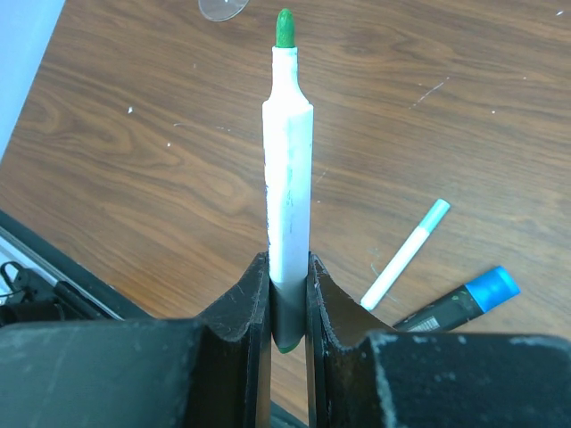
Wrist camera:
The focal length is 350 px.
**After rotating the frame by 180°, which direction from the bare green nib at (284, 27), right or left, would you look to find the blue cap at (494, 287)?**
Left.

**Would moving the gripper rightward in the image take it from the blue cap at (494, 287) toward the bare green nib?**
No.

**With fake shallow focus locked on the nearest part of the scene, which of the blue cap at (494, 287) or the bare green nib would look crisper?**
The bare green nib.

